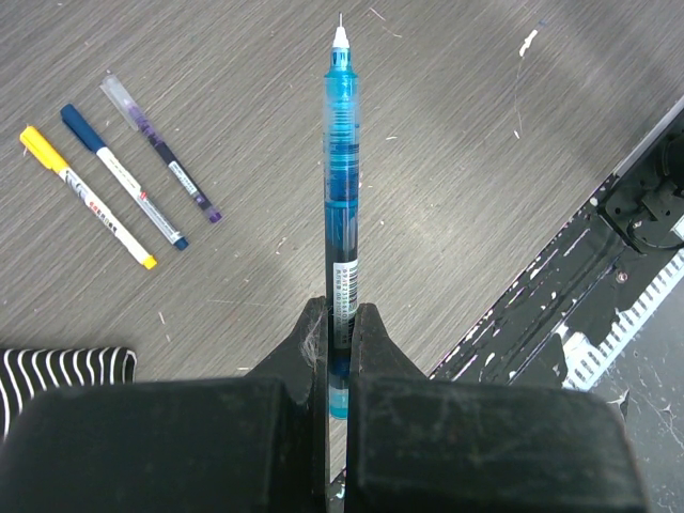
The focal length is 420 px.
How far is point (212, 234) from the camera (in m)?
0.346
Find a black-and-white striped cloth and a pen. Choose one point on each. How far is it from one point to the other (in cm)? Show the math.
Black-and-white striped cloth: pixel (29, 371), depth ≈ 30.4 cm
Pen: pixel (32, 138), depth ≈ 31.5 cm
Offset in the image plane ≈ 17.5 cm
Depth offset = 31.5 - 30.4 = 1.1 cm
Total distance = √(offset in the image plane² + depth offset²) = √(17.5² + 1.1²) = 17.5 cm
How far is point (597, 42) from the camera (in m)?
0.414
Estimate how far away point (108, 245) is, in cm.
33.2
